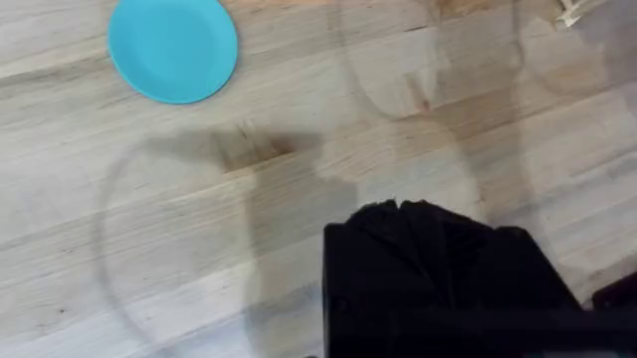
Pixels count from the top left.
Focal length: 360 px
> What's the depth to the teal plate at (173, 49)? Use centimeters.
34.4 cm
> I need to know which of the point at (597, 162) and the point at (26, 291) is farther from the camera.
the point at (597, 162)
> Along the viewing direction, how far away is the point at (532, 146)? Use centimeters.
44.3 cm
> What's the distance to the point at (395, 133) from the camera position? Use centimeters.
40.2 cm
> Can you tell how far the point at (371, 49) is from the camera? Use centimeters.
39.4 cm
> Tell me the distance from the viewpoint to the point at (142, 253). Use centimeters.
34.5 cm
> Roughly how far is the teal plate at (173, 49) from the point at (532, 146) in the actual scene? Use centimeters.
42.1 cm
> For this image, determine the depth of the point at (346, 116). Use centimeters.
38.9 cm
